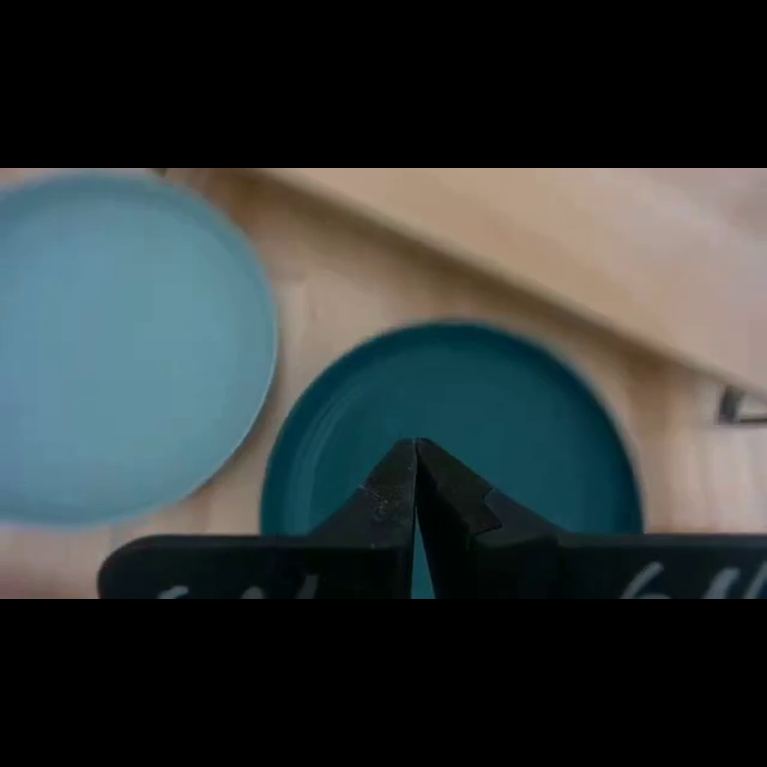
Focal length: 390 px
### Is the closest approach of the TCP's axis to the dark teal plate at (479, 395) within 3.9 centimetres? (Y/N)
N

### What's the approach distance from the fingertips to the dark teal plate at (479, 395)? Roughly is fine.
12 centimetres

